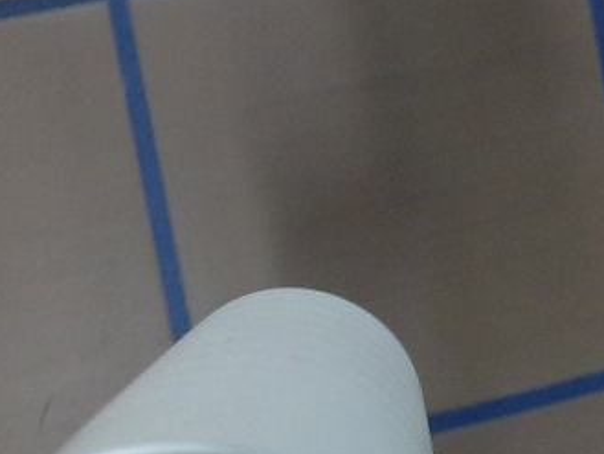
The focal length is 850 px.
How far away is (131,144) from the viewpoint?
0.426m

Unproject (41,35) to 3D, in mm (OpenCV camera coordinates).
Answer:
(-126, -93, 427)

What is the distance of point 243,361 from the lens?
0.150 m

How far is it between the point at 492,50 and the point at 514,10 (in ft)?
0.080

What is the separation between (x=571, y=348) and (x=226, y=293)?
0.178m

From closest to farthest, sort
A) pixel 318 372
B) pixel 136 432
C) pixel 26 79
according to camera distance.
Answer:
pixel 136 432, pixel 318 372, pixel 26 79

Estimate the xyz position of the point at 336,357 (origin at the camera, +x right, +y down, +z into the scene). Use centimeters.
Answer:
(0.7, 2.4, 15.9)

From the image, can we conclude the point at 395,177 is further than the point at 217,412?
Yes

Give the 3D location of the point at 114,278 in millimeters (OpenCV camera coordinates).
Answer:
(-90, 25, 424)

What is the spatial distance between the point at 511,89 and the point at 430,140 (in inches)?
1.99

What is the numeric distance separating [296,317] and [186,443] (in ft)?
0.189

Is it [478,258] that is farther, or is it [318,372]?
[478,258]

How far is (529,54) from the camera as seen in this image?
0.433 metres

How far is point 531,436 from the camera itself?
427mm

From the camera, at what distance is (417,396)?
0.598 feet

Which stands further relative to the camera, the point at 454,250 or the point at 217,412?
the point at 454,250

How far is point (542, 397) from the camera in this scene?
428 millimetres

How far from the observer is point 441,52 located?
0.432m

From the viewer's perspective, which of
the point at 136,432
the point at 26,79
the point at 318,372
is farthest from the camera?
the point at 26,79

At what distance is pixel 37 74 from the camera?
1.399 ft

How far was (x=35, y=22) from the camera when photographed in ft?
1.401

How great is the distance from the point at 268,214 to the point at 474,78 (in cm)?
12.6

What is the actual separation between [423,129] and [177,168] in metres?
0.125
